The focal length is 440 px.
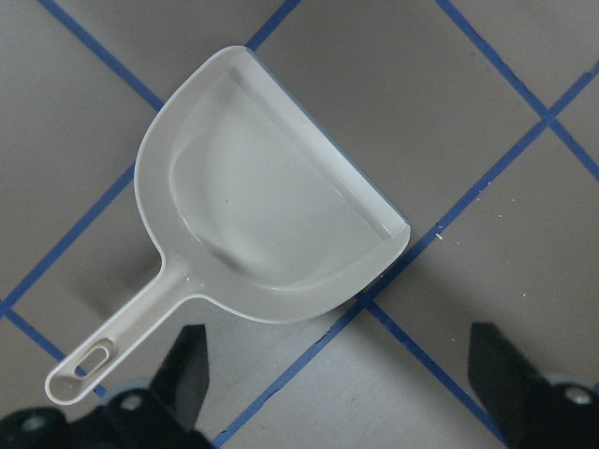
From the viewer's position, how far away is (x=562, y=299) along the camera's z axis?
1.394 feet

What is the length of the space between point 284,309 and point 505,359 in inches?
10.56

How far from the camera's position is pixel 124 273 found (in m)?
0.40

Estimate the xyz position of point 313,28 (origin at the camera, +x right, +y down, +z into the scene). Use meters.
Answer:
(0.005, -0.170, 0.382)

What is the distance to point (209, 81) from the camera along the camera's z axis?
1.219 feet

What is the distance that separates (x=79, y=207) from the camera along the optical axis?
39.2 centimetres

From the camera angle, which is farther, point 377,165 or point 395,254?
point 377,165

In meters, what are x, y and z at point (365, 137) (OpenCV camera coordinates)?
(0.053, -0.077, 0.397)

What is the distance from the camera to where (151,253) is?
0.40m

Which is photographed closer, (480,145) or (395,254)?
(395,254)

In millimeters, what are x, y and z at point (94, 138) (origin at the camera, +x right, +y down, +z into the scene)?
(-187, -74, 385)

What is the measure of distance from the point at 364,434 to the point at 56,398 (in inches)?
10.95

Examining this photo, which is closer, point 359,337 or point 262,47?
point 262,47

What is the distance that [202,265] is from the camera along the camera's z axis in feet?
1.25

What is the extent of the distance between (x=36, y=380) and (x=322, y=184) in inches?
12.82

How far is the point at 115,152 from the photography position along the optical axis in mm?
387

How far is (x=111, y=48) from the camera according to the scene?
37.6cm

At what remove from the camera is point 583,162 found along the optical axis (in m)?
0.41

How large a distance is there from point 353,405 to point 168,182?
27.5 centimetres

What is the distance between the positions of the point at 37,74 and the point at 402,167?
0.33m

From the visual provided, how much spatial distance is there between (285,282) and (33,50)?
0.30 meters
